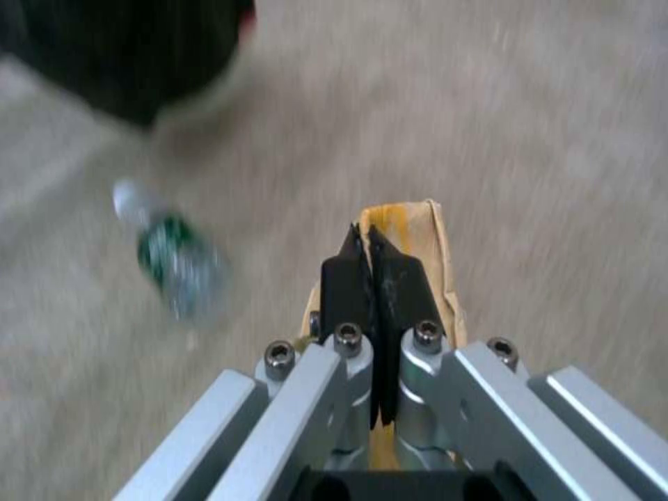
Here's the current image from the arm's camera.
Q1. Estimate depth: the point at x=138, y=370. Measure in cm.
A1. 31.1

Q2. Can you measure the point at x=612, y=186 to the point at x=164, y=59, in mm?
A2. 501

